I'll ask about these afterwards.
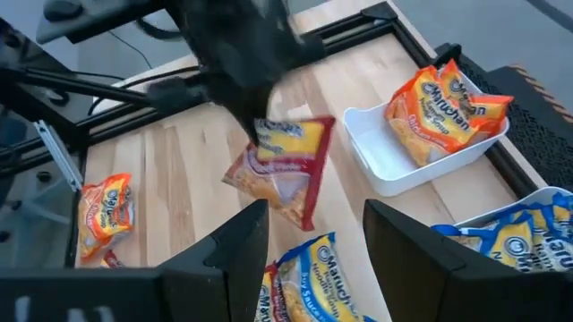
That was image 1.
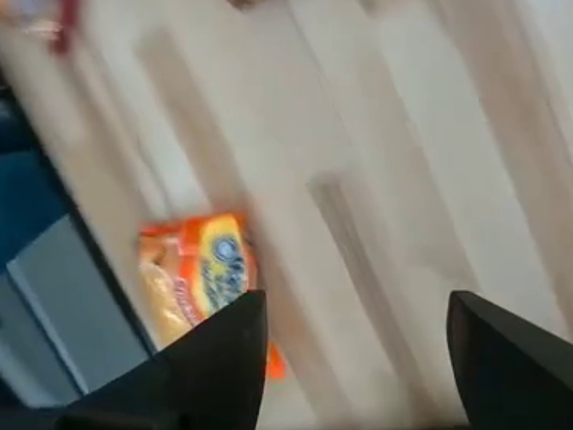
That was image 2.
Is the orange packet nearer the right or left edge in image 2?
Left.
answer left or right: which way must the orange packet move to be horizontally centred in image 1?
Left.
